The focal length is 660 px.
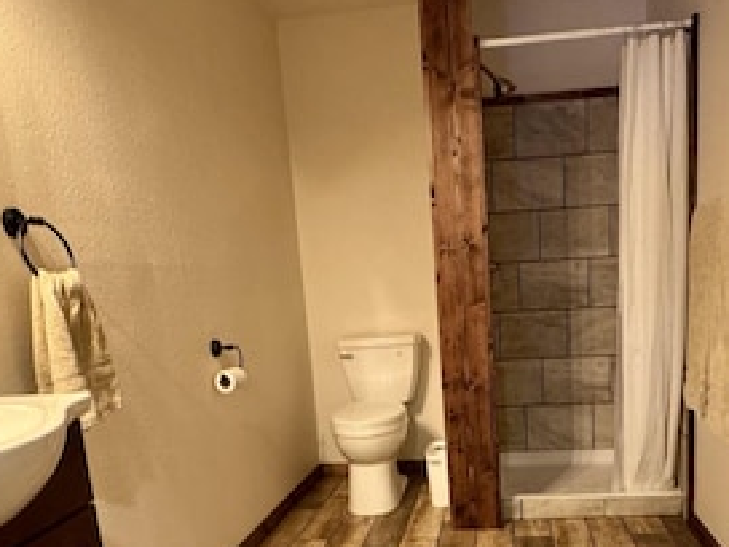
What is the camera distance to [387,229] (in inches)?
134

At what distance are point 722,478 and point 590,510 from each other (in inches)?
25.7

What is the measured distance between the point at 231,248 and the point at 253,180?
1.39 feet

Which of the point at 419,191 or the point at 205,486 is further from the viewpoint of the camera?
the point at 419,191

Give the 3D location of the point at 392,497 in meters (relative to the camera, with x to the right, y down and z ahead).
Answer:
(0.14, 1.03, 2.84)

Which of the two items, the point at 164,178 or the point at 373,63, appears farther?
the point at 373,63

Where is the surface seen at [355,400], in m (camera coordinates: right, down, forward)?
(-0.03, 0.67, 3.27)

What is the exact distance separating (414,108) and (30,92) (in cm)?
197

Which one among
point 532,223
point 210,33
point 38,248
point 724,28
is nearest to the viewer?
point 38,248

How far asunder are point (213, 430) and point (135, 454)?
48 cm

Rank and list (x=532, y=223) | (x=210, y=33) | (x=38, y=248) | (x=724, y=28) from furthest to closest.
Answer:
(x=532, y=223)
(x=210, y=33)
(x=724, y=28)
(x=38, y=248)

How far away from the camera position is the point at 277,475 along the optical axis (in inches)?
113

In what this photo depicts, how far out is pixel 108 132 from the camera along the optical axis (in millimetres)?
2008

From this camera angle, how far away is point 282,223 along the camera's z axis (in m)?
3.29

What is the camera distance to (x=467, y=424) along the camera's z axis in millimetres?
2550

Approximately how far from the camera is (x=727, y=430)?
1727 millimetres

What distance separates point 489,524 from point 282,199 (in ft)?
5.89

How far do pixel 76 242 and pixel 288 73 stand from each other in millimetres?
1960

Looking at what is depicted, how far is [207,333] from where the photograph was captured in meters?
2.38

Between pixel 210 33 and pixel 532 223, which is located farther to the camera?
pixel 532 223

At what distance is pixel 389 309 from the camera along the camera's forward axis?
3398 mm

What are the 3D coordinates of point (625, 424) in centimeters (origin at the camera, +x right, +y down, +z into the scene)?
(108, 63, 253)

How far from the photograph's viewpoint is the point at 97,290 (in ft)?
6.09
